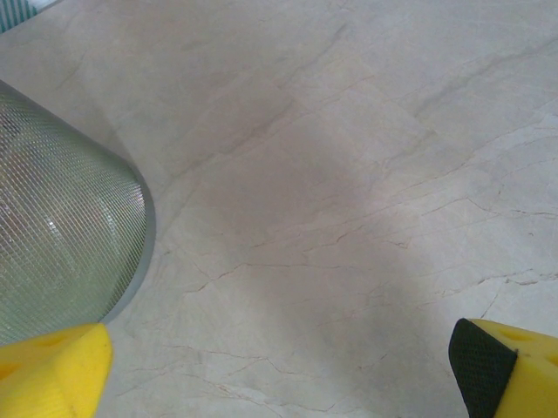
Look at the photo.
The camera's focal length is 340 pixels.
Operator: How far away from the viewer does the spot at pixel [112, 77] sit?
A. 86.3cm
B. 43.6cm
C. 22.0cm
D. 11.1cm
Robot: B. 43.6cm
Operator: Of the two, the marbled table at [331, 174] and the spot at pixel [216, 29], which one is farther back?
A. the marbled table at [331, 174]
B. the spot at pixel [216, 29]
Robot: B. the spot at pixel [216, 29]
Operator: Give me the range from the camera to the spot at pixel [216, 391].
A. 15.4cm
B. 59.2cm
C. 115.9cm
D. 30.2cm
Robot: D. 30.2cm
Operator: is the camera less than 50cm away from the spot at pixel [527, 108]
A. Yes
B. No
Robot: A. Yes
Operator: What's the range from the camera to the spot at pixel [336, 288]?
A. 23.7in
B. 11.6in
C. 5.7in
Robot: B. 11.6in
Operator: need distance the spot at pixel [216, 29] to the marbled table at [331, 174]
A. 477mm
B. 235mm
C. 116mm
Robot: B. 235mm
